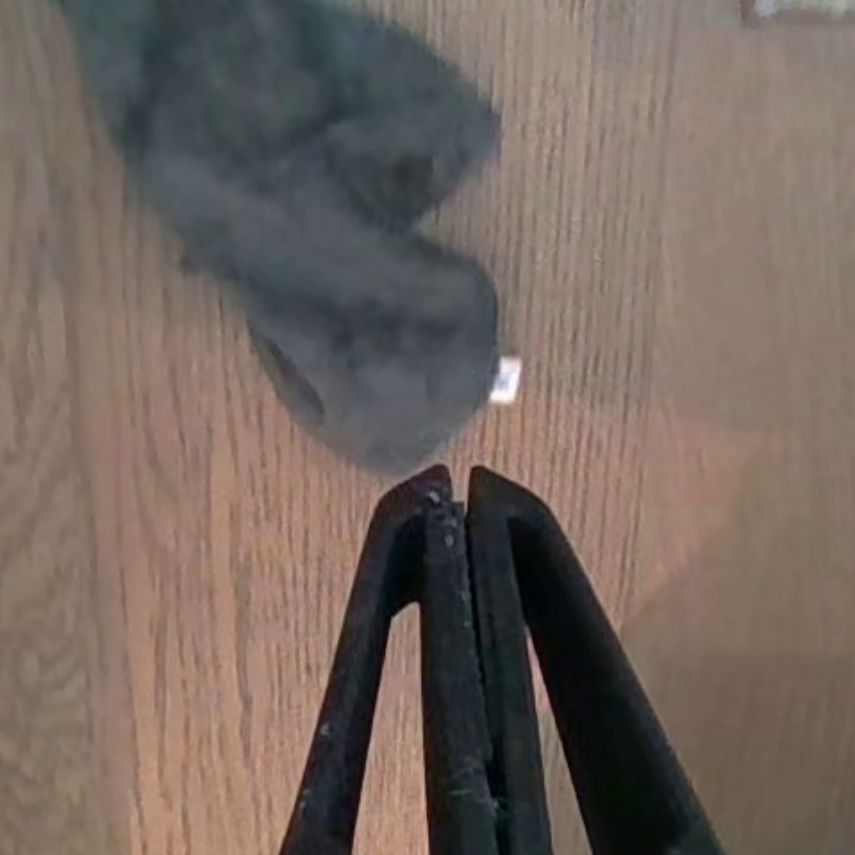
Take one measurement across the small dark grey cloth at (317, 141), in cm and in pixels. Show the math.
Physical size ≈ 12.8 cm
Edge pixels: (179, 236), (440, 57)
Apparent size = √((440 - 179)² + (236 - 57)²) = 316 px
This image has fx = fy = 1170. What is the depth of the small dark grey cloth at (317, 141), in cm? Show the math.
Distance from the camera = focal length · physical size / apparent size = 1170 · 12.8 / 316 = 47.4 cm
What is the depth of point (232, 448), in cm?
51.4
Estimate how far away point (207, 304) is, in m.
0.496
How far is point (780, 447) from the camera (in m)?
0.512
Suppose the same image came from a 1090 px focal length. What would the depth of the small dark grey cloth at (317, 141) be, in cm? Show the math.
Distance from the camera = focal length · physical size / apparent size = 1090 · 12.8 / 316 = 44.2 cm
